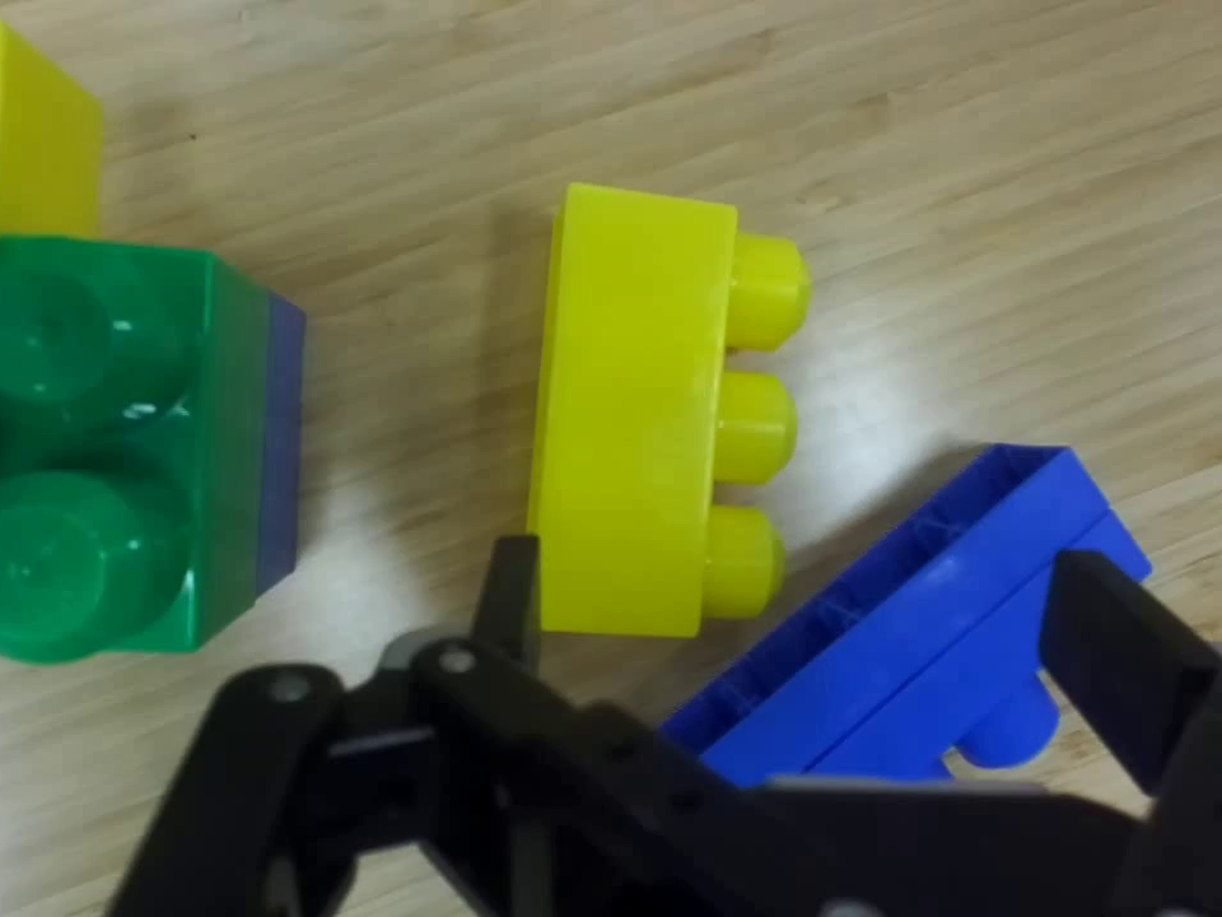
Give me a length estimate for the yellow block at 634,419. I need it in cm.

9.0 centimetres

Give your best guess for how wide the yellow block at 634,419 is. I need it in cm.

5.5 centimetres

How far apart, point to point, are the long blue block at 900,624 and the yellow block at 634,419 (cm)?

7.1 centimetres

